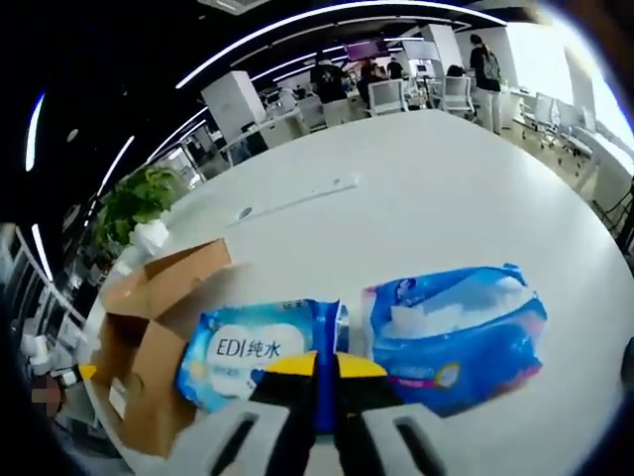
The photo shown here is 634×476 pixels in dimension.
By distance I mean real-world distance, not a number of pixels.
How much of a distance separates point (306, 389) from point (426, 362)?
0.226ft

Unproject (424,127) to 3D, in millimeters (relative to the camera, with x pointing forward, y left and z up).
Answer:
(508, -306, 398)

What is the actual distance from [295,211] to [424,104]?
3.505 m

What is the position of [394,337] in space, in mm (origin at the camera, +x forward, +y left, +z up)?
(113, -41, -49)

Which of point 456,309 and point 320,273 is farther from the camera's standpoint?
point 320,273

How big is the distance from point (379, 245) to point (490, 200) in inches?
7.52

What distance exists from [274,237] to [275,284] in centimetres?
10.2

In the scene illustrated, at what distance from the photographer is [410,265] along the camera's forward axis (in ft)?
0.704

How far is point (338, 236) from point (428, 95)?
346.0 centimetres

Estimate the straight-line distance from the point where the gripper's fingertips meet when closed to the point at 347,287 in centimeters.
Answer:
10.0

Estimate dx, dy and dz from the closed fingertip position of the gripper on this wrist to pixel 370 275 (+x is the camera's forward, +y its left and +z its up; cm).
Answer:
(9.7, -3.8, 3.4)

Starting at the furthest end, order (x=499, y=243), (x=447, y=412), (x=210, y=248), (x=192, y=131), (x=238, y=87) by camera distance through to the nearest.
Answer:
(x=192, y=131), (x=238, y=87), (x=210, y=248), (x=499, y=243), (x=447, y=412)

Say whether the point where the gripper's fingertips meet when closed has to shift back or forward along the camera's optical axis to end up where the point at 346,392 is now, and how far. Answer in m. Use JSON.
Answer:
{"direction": "back", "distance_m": 0.056}

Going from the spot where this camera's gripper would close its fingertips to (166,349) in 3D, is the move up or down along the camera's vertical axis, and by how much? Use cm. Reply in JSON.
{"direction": "down", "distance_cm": 4.0}

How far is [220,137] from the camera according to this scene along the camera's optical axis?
4.615 meters

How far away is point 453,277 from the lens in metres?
0.115

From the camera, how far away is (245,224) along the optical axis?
41.3cm

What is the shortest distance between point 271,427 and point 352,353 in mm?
135

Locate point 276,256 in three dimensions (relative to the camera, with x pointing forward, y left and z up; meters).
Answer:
(0.302, 0.072, -0.001)

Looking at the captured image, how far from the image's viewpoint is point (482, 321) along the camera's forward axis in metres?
0.094

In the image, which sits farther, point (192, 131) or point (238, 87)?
point (192, 131)

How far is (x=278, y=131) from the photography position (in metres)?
2.589

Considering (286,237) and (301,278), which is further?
(286,237)

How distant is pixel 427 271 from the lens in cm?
20.2

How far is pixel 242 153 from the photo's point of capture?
3662 millimetres

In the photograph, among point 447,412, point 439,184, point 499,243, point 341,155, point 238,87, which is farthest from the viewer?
point 238,87

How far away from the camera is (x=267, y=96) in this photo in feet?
15.077
